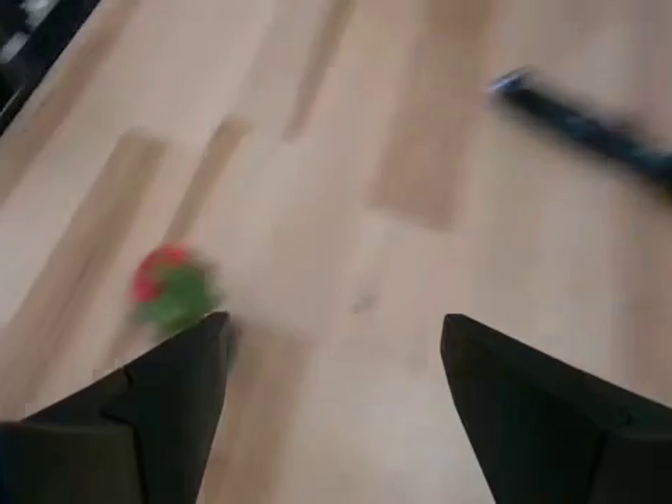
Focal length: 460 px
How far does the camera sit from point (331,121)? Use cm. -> 25.0
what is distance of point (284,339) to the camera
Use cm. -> 20.0
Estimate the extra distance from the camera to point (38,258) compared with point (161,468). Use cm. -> 12.9
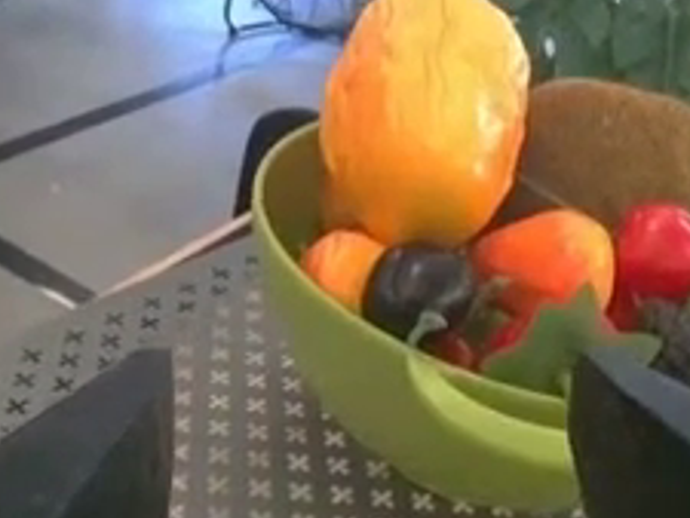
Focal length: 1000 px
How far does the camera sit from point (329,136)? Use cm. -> 27.6
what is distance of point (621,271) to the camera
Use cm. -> 24.5
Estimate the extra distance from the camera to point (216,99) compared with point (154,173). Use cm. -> 42.5
